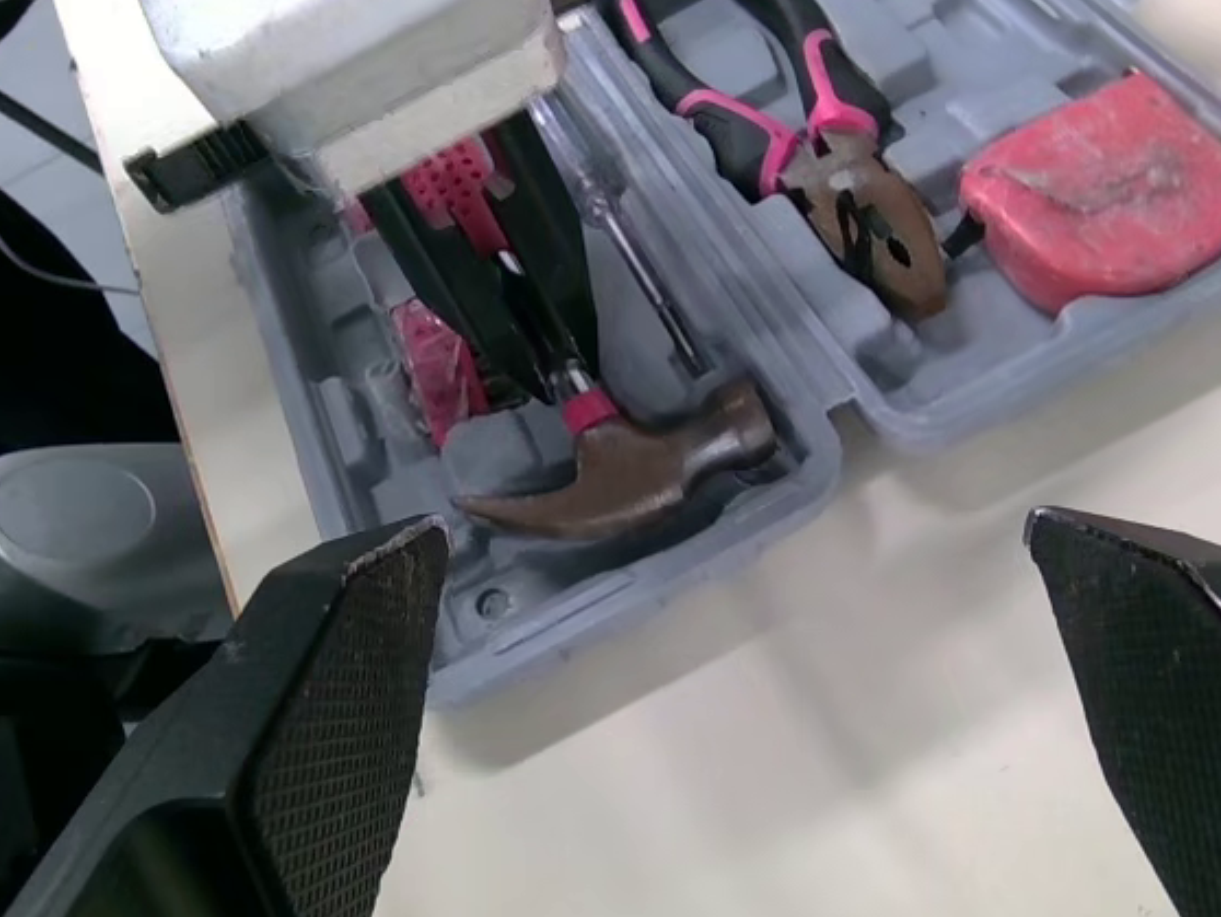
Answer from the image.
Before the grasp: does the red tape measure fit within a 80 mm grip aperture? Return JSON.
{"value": true}

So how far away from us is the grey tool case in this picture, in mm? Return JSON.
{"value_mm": 189}

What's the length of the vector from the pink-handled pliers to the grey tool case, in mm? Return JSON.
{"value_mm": 130}

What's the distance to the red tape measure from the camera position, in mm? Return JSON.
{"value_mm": 207}

